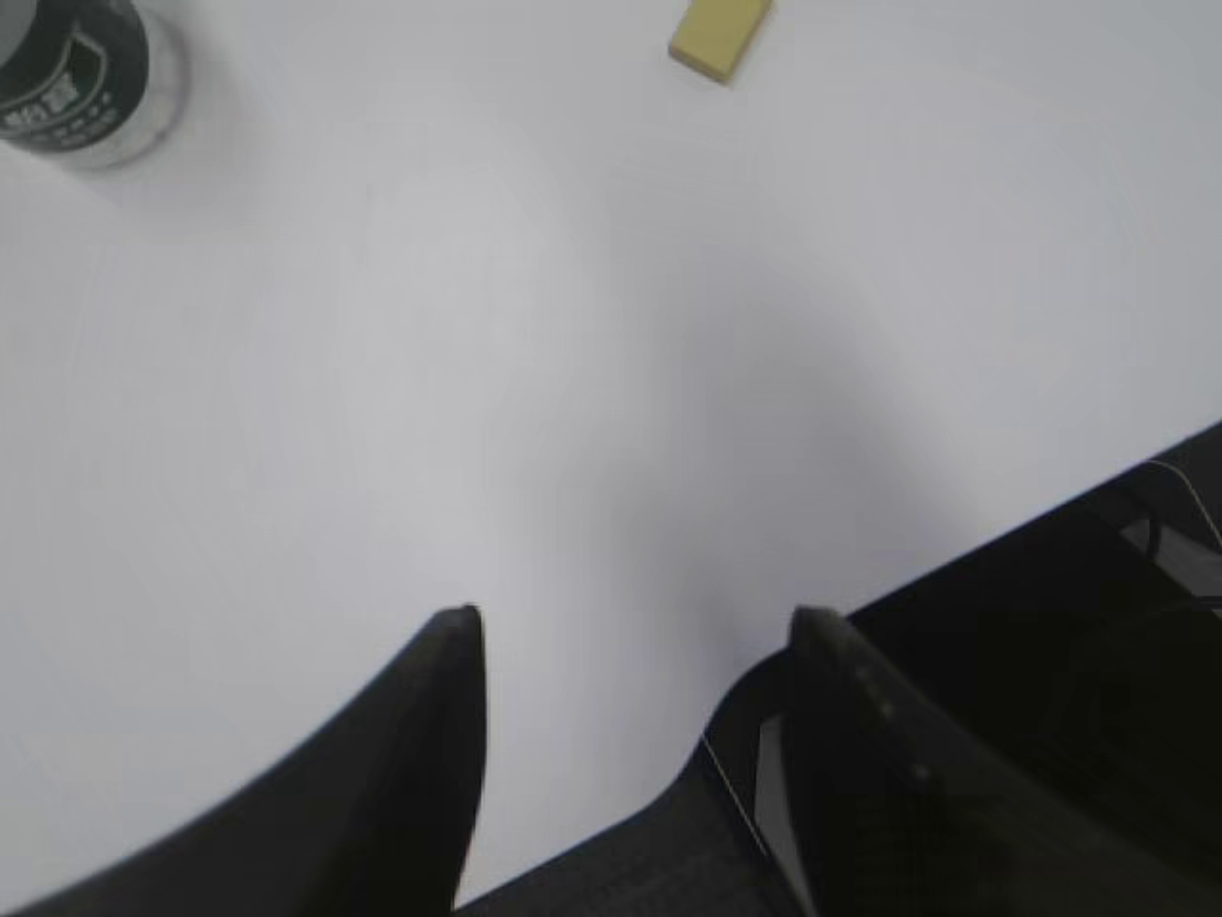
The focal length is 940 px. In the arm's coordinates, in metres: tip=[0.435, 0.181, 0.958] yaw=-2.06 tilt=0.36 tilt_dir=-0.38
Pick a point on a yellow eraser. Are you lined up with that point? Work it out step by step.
Yellow eraser: pixel (722, 37)
Going straight down, the gripper lands at: (645, 529)
Error right in the image ≈ 0.023 m
Error up in the image ≈ 0.155 m
Image right, in the arm's axes = (cos(yaw), sin(yaw)) = (cos(-2.06), sin(-2.06)) = (-0.470, -0.883)
Image up, in the arm's axes = (-sin(yaw), cos(yaw)) = (0.883, -0.470)
Move = error right × image right + error up × image up = 0.023 × (-0.470, -0.883) + 0.155 × (0.883, -0.470) = (0.126, -0.093) m
Target = tip + move = (0.435, 0.181) + (0.126, -0.093) = (0.561, 0.088) m
Length of the move = √(0.126² + (-0.093)²) = 0.157 m
Lined up (within 0.02 m)? 0.157 ≥ 0.02, so no
